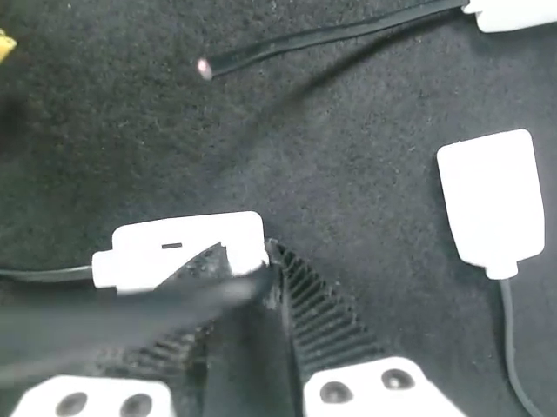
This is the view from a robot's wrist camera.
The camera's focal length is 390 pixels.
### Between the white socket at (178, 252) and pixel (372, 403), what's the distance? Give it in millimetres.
75 mm

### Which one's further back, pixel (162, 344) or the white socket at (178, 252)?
the white socket at (178, 252)

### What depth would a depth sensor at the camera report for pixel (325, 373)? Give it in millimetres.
79 mm

